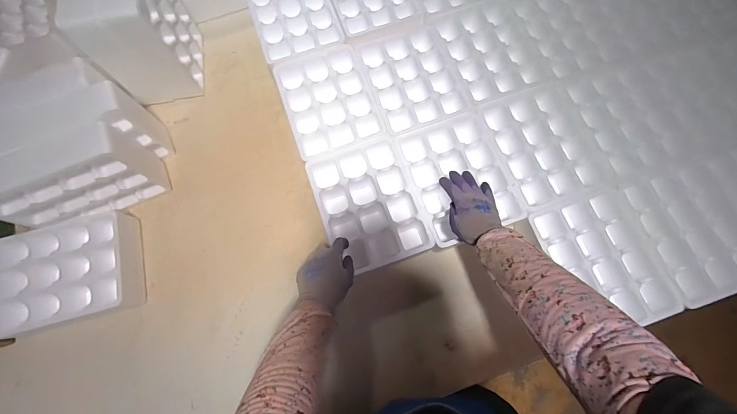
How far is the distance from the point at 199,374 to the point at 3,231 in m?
0.51

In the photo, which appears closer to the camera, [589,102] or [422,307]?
[422,307]

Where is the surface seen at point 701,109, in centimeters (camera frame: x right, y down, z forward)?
(74.6, -22.0, 75.5)

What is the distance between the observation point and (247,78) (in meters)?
0.83

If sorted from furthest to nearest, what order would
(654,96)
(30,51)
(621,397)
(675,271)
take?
(654,96) → (30,51) → (675,271) → (621,397)

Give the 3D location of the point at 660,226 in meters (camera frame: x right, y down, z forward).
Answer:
(0.562, 0.037, 0.648)

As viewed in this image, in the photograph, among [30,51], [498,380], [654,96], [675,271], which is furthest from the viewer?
[498,380]

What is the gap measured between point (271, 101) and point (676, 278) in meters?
0.90

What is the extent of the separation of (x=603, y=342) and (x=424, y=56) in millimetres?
656

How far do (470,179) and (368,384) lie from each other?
426mm

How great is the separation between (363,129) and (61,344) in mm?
746

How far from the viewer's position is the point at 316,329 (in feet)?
1.50

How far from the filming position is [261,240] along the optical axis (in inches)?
27.72

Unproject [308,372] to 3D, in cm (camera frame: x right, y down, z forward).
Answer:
(-7.3, 20.2, 41.0)

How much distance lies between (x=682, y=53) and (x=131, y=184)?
1.27 metres

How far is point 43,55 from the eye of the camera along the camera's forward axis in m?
0.69

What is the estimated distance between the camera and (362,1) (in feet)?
2.70

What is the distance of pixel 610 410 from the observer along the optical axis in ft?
1.00

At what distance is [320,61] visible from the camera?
77.0cm

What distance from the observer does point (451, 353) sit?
24.92 inches

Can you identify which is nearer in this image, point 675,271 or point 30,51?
point 675,271

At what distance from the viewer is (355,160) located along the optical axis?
69.0 cm
